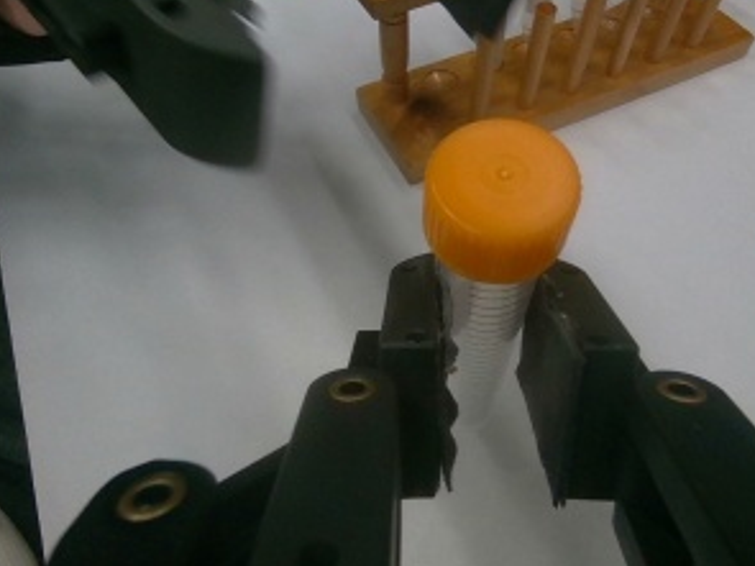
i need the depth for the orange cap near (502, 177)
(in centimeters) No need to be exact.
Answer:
6 cm
